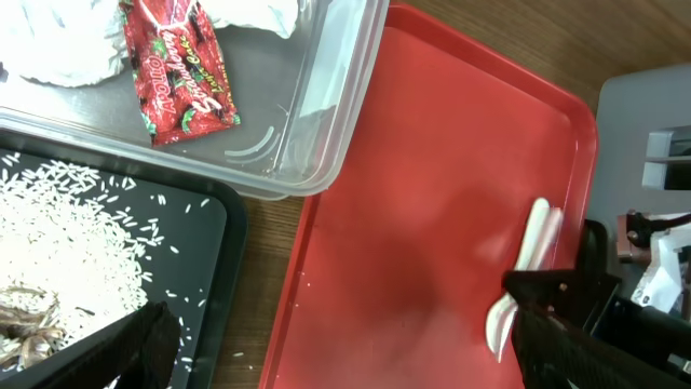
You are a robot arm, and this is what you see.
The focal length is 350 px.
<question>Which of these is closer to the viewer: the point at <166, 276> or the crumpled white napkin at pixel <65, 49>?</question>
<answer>the crumpled white napkin at pixel <65, 49></answer>
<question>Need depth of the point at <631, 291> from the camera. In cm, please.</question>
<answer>25.0 centimeters</answer>
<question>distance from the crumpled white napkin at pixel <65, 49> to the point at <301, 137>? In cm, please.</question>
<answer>14.0 centimeters</answer>
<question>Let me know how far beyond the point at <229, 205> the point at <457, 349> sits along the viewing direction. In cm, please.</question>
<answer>8.3 centimeters</answer>
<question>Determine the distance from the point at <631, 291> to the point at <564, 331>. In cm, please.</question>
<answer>24.1 centimeters</answer>
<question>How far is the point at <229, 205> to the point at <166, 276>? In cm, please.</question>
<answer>6.0 centimeters</answer>
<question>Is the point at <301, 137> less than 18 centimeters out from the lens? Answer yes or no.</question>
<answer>no</answer>
